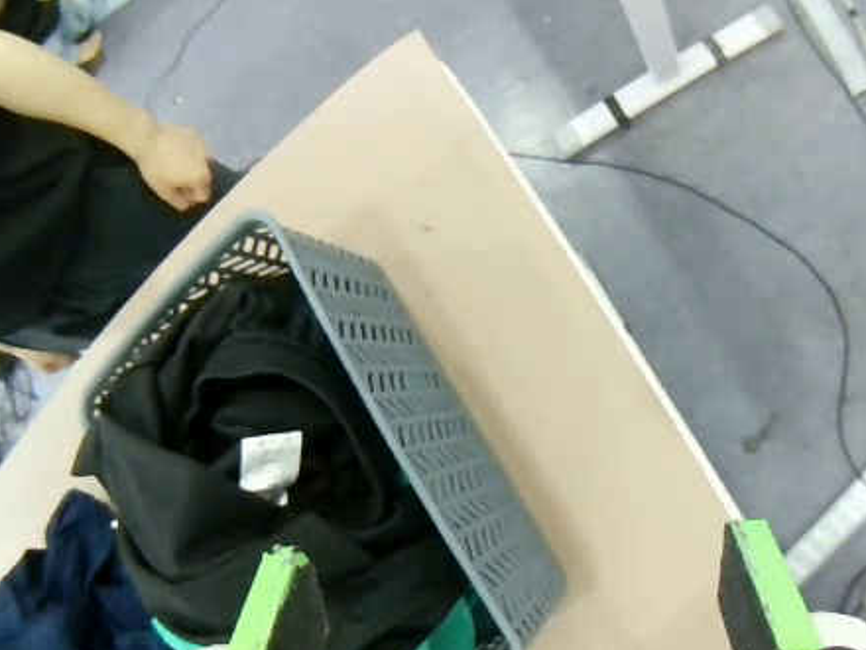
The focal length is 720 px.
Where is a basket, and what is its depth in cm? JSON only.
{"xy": [453, 473], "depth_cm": 39.6}
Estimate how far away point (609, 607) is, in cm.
45.5
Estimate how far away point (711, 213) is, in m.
1.270
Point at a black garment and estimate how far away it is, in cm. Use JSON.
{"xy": [248, 367], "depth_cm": 35.8}
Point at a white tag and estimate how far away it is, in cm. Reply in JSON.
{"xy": [270, 455], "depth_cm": 36.5}
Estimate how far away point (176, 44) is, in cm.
167.0
